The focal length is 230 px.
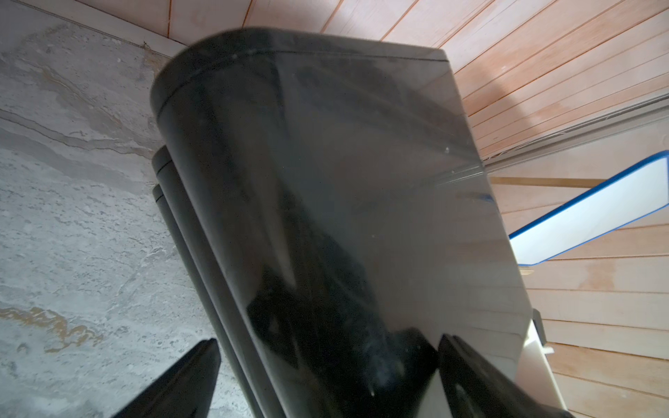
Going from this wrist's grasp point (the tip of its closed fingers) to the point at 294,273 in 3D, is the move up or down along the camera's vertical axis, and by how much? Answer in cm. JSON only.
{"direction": "up", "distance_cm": 3.3}

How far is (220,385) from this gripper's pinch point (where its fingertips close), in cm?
17.3

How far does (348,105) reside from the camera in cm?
10.5

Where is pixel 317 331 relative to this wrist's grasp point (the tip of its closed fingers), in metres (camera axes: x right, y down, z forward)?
(-0.004, -0.016, -0.022)

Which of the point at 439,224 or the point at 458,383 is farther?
the point at 439,224

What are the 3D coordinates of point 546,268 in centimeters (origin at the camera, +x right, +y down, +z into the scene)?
(55.0, 12.7, 58.7)

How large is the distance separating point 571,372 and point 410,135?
77.4 centimetres

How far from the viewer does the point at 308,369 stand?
73 mm

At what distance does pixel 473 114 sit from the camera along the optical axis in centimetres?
45.6

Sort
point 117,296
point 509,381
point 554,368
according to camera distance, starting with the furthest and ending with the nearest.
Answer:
1. point 554,368
2. point 117,296
3. point 509,381

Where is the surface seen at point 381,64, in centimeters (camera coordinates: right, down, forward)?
(2.9, -7.7, 12.8)

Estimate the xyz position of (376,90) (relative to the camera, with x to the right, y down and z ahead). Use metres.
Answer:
(0.025, -0.060, 0.121)

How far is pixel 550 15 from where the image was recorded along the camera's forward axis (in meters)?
0.28

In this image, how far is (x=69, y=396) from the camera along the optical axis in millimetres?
156

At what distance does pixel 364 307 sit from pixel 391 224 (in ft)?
0.13

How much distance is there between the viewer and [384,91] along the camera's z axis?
12.5 cm

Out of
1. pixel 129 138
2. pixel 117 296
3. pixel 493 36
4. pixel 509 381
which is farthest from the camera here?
pixel 493 36

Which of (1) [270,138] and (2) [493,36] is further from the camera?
(2) [493,36]

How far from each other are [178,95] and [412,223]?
4.21 inches

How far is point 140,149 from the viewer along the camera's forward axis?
0.668 ft

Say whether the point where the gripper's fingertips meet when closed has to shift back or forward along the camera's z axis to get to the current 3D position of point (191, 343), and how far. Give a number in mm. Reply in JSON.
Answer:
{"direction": "forward", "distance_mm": 105}

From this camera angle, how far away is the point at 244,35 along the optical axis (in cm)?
8.1

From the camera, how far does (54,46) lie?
0.18 metres

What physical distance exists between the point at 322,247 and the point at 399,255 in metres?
0.04

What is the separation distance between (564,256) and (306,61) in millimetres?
761

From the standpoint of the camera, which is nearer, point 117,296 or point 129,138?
point 117,296

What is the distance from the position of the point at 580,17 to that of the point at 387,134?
14.64 inches
